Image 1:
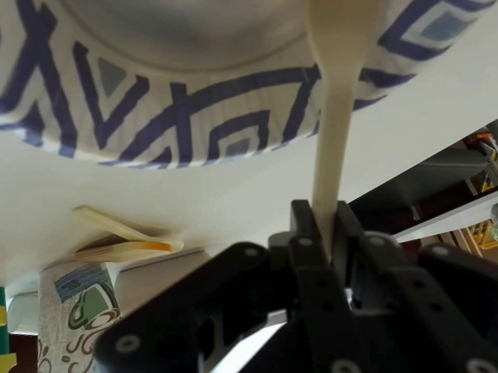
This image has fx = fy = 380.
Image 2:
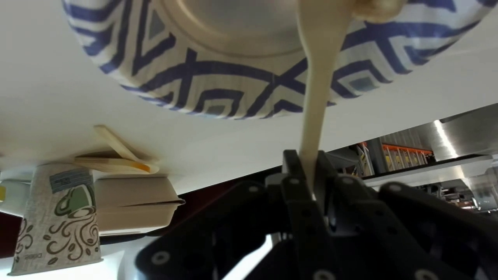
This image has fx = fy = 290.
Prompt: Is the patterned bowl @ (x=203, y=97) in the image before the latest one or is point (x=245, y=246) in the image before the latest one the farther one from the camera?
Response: The patterned bowl @ (x=203, y=97) in the image before the latest one.

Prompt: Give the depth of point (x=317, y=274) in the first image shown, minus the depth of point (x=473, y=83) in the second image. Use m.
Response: -0.160 metres.

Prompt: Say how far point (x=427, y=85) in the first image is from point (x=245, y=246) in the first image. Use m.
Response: 0.179 metres.

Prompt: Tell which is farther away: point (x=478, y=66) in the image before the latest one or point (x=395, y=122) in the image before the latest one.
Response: Point (x=395, y=122) in the image before the latest one.

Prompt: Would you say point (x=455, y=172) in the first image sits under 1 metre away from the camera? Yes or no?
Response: No.

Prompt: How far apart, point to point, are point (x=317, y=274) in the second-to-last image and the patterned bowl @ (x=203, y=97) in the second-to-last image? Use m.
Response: 0.082 metres.

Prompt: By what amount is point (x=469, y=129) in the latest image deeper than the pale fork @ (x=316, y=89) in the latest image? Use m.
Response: 3.405 metres.

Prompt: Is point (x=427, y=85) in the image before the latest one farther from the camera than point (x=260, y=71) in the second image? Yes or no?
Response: Yes.

